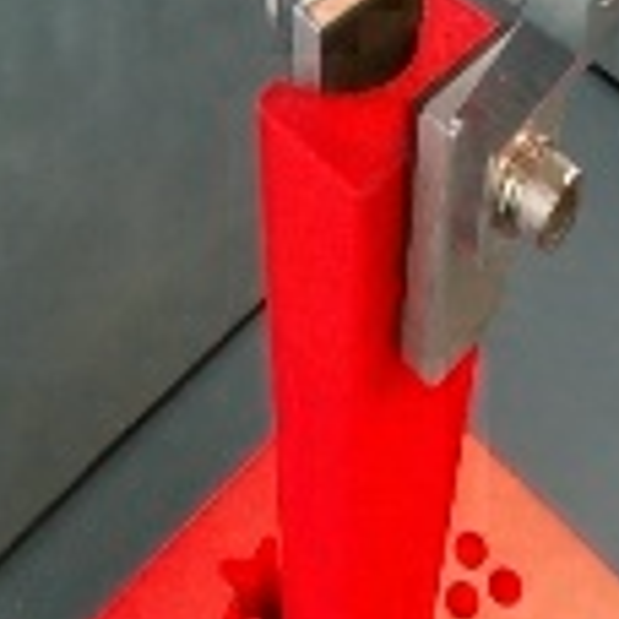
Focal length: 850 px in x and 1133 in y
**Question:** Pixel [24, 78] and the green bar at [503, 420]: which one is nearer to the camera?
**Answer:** can't see any green bar

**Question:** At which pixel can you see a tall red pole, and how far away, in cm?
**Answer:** [361, 458], 16 cm

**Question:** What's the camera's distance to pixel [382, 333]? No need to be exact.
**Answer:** about 15 cm

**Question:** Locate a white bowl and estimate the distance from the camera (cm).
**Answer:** not in view

